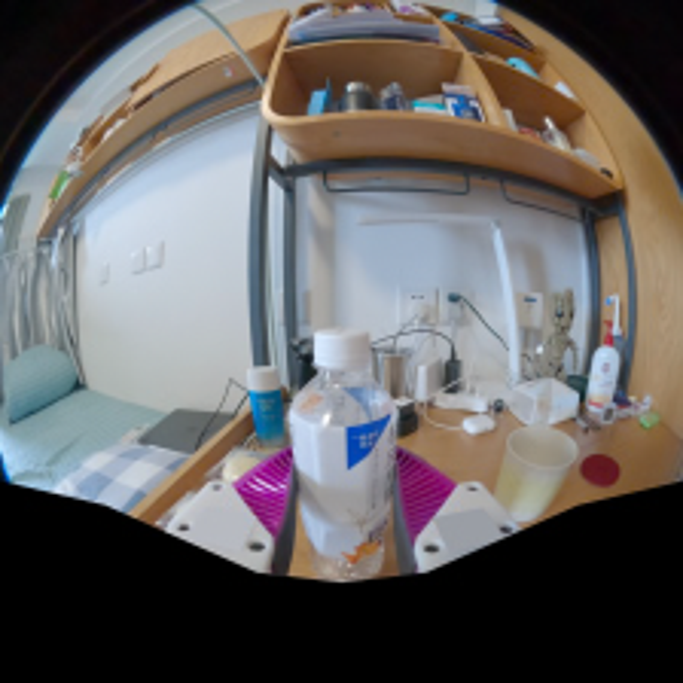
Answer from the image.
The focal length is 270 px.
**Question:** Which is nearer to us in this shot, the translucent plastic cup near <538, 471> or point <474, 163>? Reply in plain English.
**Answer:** In the comparison between the translucent plastic cup near <538, 471> and point <474, 163>, the closer to the camera is the translucent plastic cup near <538, 471>.

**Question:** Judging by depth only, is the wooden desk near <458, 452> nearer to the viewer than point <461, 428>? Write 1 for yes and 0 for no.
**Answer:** 1

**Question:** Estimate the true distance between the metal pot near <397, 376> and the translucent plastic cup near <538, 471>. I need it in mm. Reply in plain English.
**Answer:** The straight-line distance between the metal pot near <397, 376> and the translucent plastic cup near <538, 471> is 336 mm.

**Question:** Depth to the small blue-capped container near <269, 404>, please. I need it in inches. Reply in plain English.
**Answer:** The small blue-capped container near <269, 404> is at a depth of 14.5 in.

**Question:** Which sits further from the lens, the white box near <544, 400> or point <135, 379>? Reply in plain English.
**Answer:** Given point <135, 379> and the white box near <544, 400>, the farther one from the lens is point <135, 379>.

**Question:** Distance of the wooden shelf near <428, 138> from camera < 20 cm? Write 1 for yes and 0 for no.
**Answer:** 0

